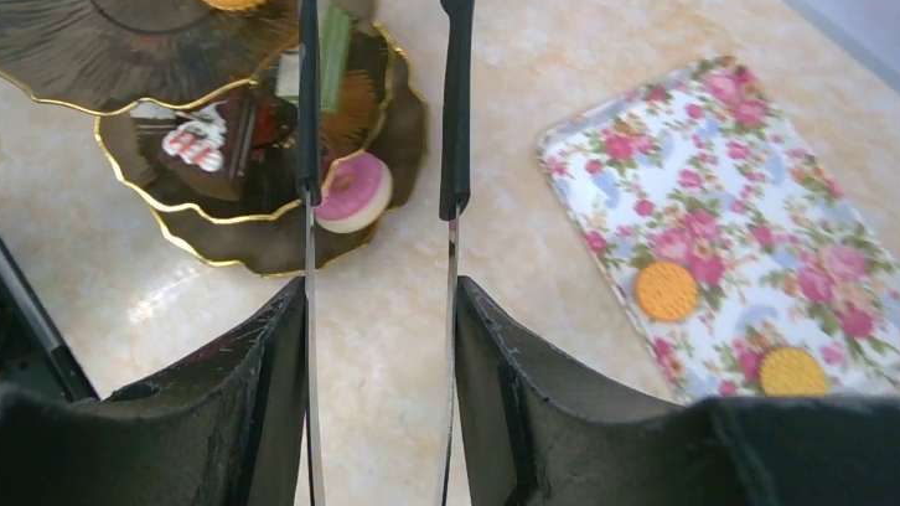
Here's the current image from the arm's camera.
If this image were displayed mirrored, would the rose-patterned tray at (x=692, y=182) show up on the left or right half?

Left

Where, right or left, would the gold-rimmed scalloped plate at (x=103, y=35) be in a left-right mirrored copy of the picture?

Right

